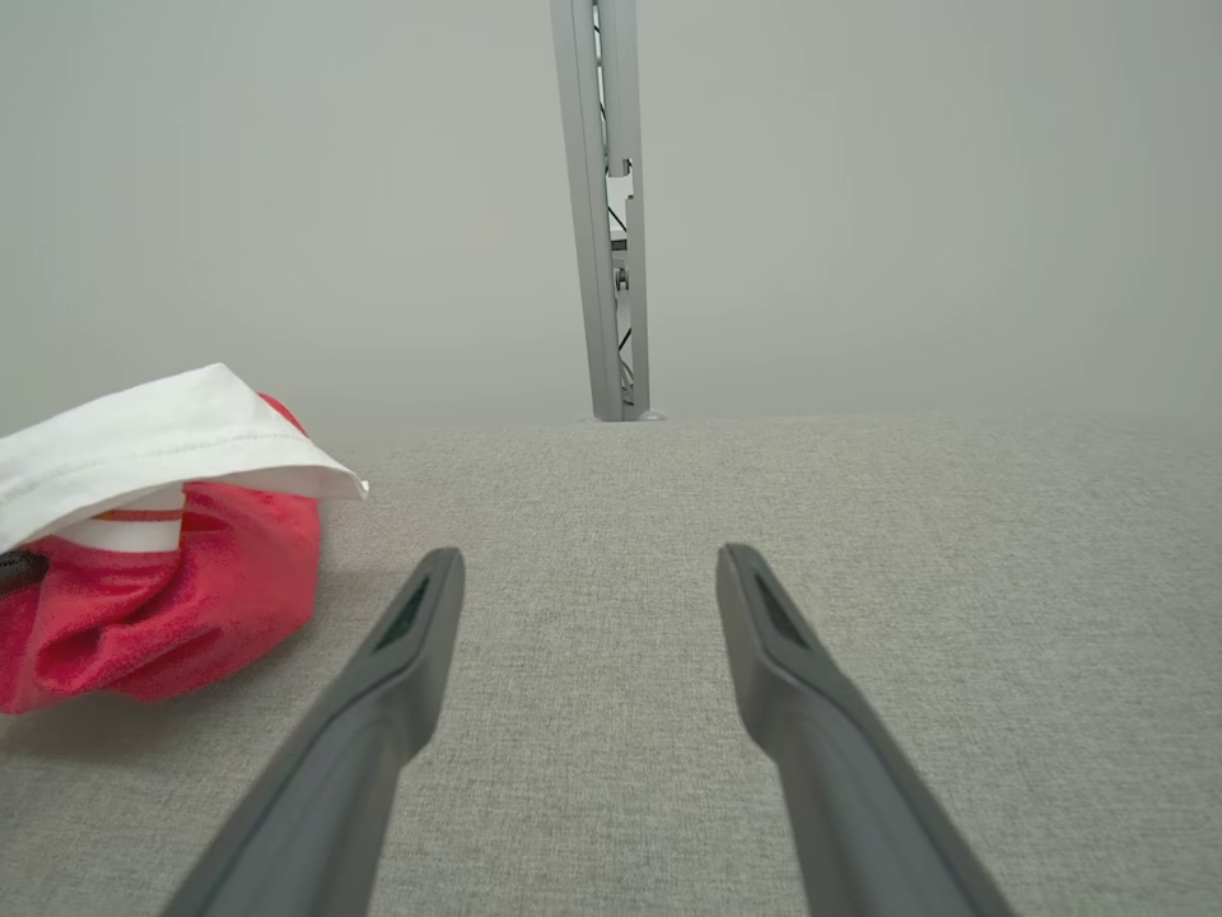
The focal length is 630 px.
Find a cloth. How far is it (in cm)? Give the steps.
Position in the image: (171, 594)
Edges: (72, 411), (183, 692)
Size in pixels = √((183 − 72)² + (692 − 411)²) = 302 px
Physical size ≈ 9.7 cm
Distance = focal length × physical size / size in pixels = 630 × 9.7 / 302 = 20.2 cm
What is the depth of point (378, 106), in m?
0.584
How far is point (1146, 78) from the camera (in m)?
0.500
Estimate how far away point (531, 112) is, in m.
0.575
